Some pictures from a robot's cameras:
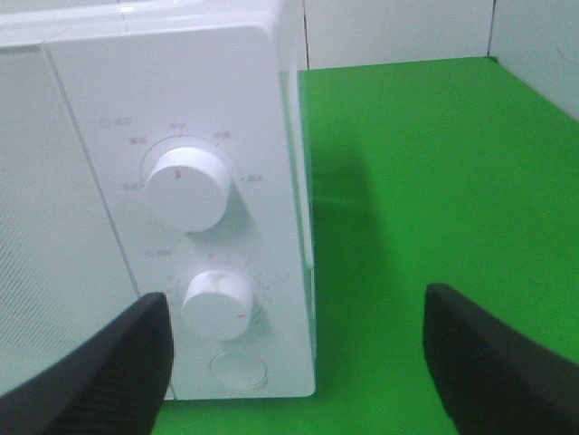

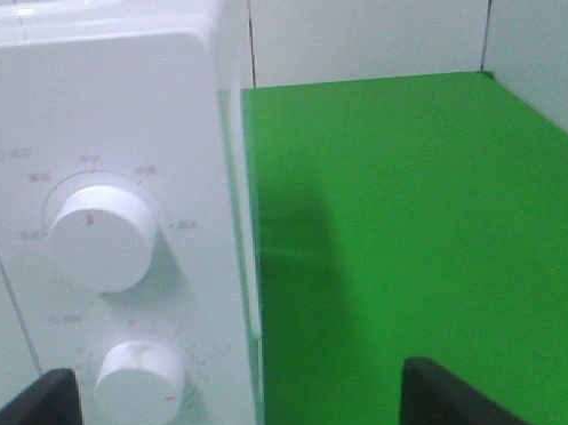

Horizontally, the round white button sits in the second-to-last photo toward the left.
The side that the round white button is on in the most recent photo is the left.
